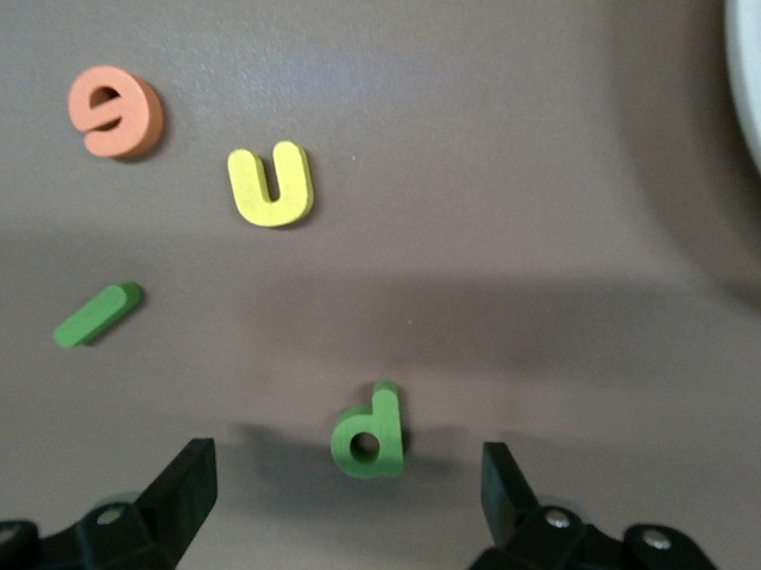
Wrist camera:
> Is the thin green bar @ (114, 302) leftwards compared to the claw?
yes
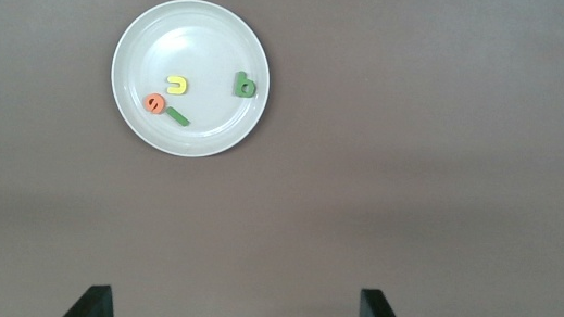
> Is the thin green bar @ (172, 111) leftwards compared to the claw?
yes
